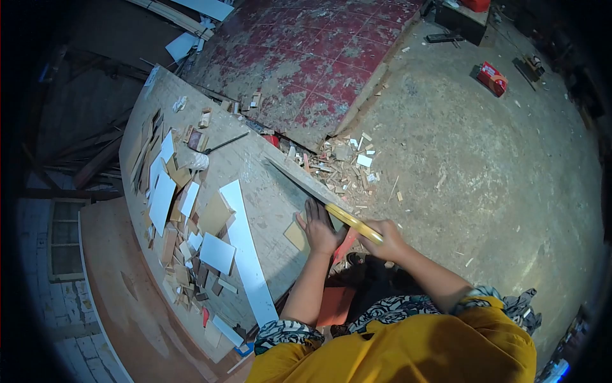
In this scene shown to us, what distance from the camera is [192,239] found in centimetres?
69.4

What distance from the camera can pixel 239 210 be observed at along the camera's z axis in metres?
0.623

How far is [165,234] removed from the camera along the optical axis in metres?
0.650

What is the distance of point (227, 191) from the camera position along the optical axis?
644 mm

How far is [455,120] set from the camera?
3.197 ft

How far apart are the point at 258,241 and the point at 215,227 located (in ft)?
0.604

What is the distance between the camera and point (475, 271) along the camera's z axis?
3.020 ft

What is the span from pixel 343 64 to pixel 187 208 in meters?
1.279

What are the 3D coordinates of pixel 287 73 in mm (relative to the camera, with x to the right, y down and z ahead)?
(-221, -949, 1263)

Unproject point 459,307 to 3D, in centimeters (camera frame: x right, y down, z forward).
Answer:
(25.6, 19.6, 24.1)

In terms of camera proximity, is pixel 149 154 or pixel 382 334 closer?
pixel 382 334

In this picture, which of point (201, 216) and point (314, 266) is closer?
point (314, 266)

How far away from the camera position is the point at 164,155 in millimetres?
803

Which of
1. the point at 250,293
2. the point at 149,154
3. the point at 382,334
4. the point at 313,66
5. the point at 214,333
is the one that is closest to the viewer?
the point at 382,334

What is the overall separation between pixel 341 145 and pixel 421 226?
0.718 meters

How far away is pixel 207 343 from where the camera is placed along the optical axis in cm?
69.6

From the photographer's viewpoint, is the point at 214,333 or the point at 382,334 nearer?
the point at 382,334

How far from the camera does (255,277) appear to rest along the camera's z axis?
23.31 inches

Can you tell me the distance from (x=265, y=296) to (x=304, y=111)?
1112mm

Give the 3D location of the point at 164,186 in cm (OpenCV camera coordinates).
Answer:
(-67.2, -5.2, 67.4)

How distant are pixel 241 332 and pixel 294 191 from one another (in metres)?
0.602

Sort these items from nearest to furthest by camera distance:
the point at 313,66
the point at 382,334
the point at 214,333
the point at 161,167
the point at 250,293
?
the point at 382,334
the point at 250,293
the point at 214,333
the point at 161,167
the point at 313,66

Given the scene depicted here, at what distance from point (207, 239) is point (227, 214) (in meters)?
0.136
